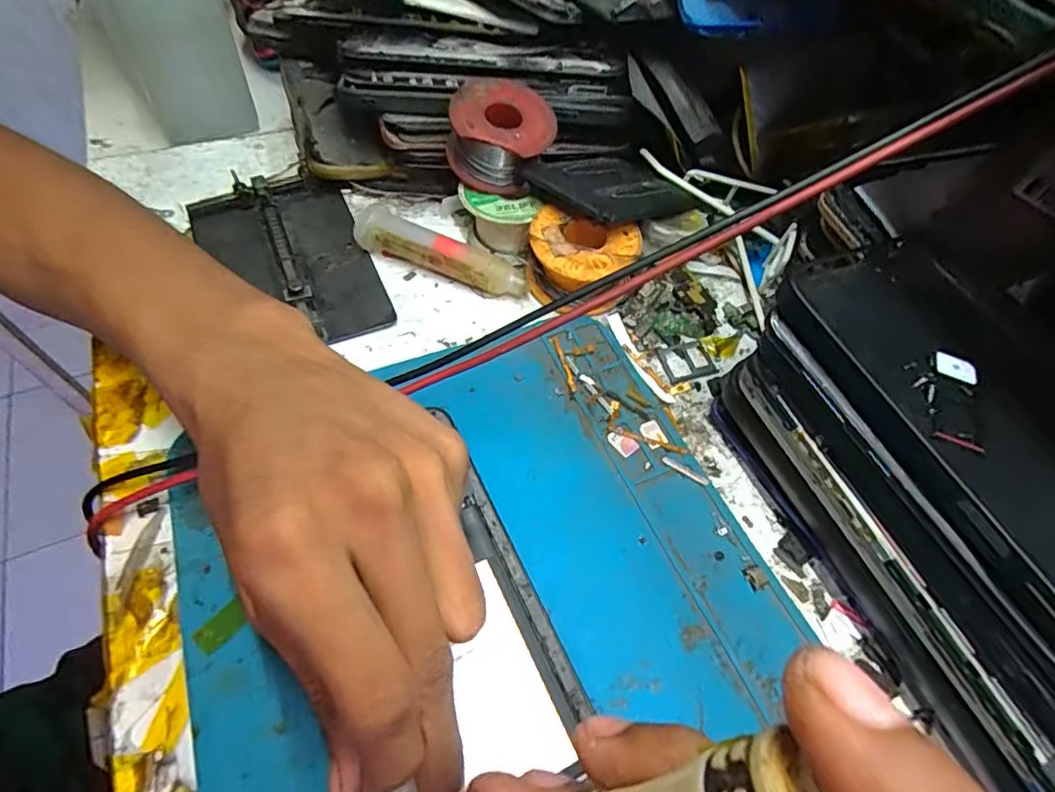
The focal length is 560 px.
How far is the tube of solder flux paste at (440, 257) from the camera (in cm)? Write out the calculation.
Endpoints: (355, 219), (525, 293)
Physical span ≈ 9.4 cm
Span in the image = √((525 − 355)² + (293 − 219)²) = 185 px
Distance = focal length × physical span ÷ span in the image = 560 × 9.4 ÷ 185 = 28.5 cm
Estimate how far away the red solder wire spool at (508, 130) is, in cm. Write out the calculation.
Endpoints: (501, 78), (502, 197)
Physical span ≈ 6.1 cm
Span in the image = √((502 − 501)² + (197 − 78)²) = 119 px
Distance = focal length × physical span ÷ span in the image = 560 × 6.1 ÷ 119 = 28.7 cm
